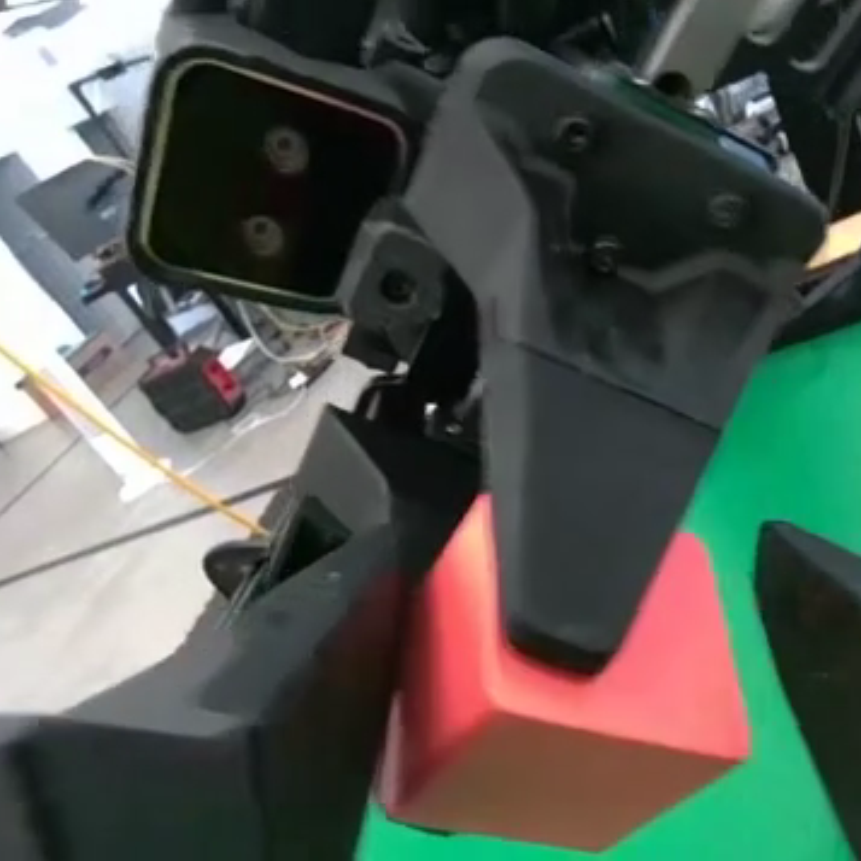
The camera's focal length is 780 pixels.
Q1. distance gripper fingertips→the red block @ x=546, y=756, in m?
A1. 0.038 m.

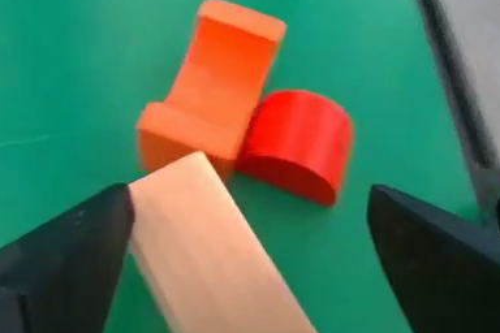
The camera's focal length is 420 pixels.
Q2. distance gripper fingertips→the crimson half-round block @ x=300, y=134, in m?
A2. 0.029 m.

